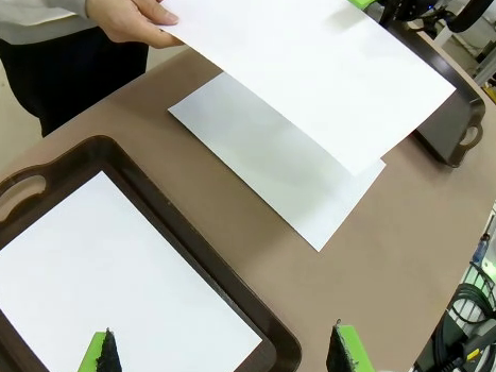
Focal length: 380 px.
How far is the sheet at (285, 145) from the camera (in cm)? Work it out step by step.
True size ≈ 29.2 cm
Edge pixels: (214, 79), (352, 208)
Apparent size = sqrt((352 - 214)^2 + (208 - 79)^2) = 189 px
Depth = focal length * true size / apparent size = 380 * 29.2 / 189 = 58.7 cm
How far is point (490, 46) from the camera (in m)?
2.086
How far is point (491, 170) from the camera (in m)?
0.657
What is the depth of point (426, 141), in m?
0.600
